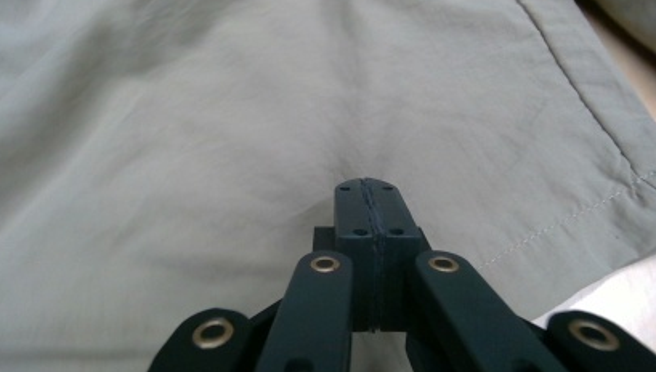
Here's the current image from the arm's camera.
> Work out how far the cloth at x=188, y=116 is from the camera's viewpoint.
0.162 meters
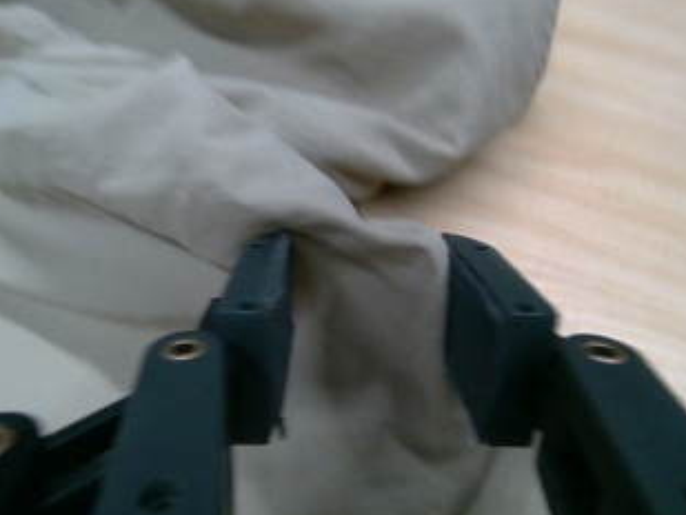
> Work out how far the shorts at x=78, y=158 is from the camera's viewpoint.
0.141 meters
